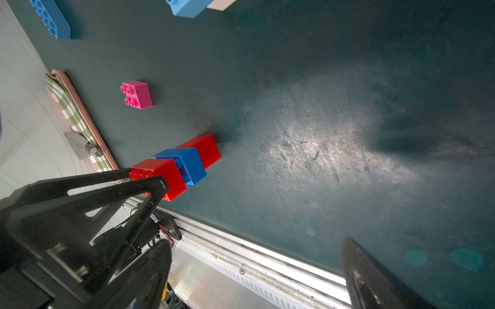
Input: Tell me the distance from the viewpoint to the blue brick near [186, 158]. (in cm) A rough figure will do. Answer in JSON.
Output: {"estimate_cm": 18}
Input: Measure the sideways offset of the blue brick near [186, 158] from the jaws. (in cm) A rough figure will do. Answer in JSON. Positive means right.
Output: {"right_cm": -7}
